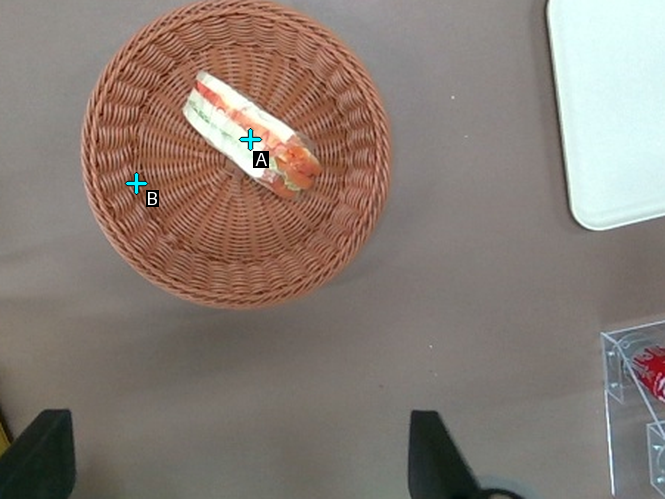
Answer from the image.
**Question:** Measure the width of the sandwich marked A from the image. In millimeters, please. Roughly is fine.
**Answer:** 50

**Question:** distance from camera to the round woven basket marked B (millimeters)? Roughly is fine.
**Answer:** 586

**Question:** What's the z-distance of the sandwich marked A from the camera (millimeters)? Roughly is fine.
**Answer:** 480

